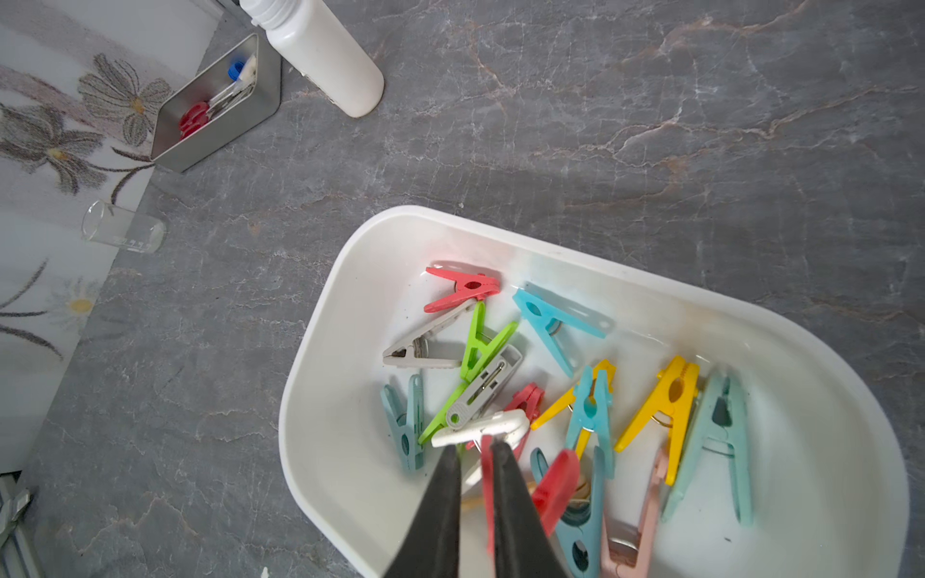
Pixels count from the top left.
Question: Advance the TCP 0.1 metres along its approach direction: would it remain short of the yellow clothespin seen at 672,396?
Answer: No

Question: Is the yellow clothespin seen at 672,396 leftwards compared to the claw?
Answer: No

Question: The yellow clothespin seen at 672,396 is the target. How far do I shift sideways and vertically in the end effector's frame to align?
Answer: Right by 0.099 metres, then down by 0.032 metres

